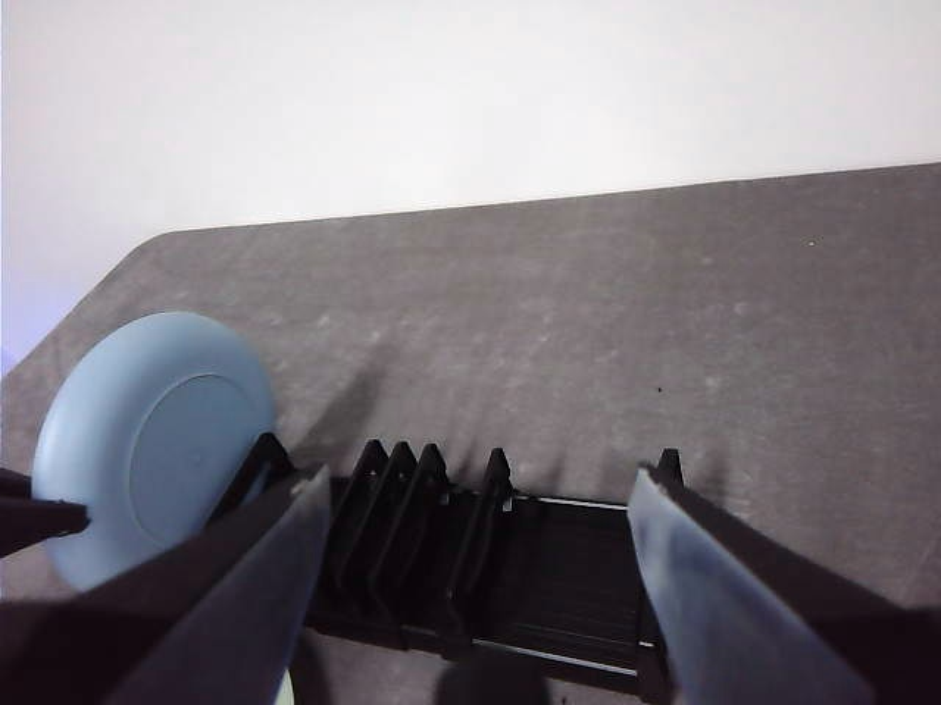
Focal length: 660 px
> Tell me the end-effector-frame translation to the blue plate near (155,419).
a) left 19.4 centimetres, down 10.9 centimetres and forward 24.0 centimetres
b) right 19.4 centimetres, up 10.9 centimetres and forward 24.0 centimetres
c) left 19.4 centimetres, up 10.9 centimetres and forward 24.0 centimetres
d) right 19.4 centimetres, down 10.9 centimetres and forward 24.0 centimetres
a
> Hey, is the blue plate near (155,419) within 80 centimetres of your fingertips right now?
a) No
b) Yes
b
